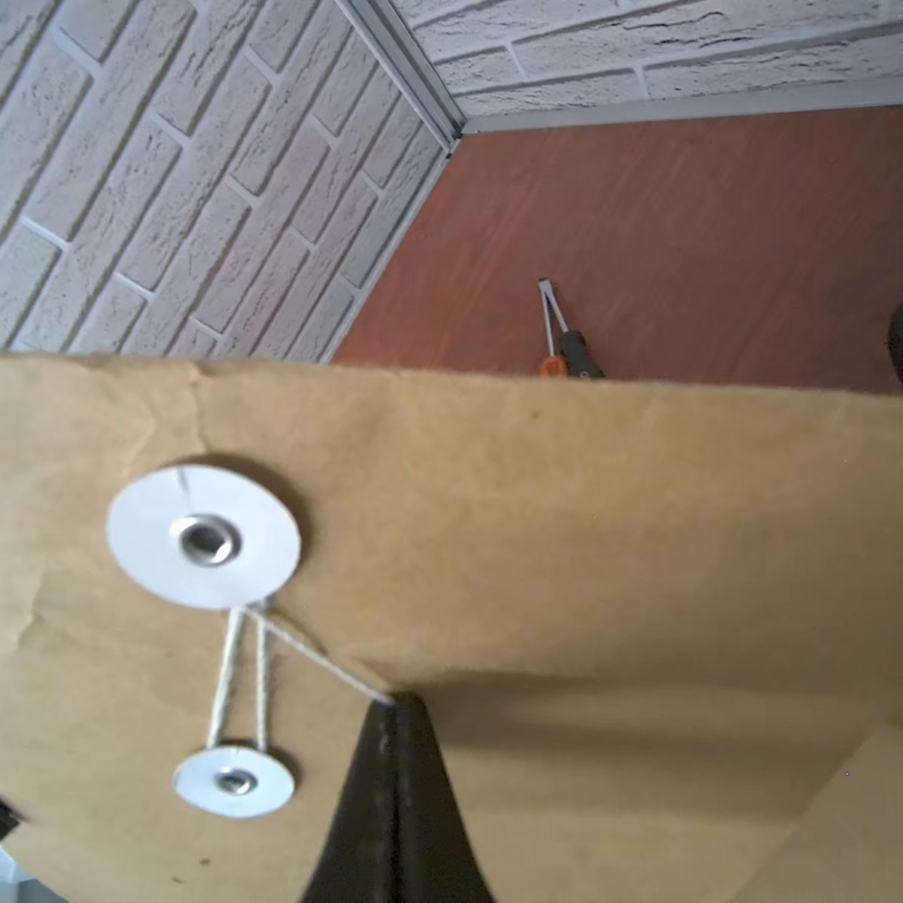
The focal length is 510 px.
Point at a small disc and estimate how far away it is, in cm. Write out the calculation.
Pixel: (235, 782)
Opposite edges: (173, 781), (294, 781)
Size in pixels = 294 - 173 = 121 px
Actual size ≈ 2.5 cm
Depth = focal length * actual size / size in pixels = 510 * 2.5 / 121 = 10.5 cm
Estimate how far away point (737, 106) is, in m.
0.40
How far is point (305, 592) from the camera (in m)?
0.08
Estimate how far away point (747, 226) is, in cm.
35.7
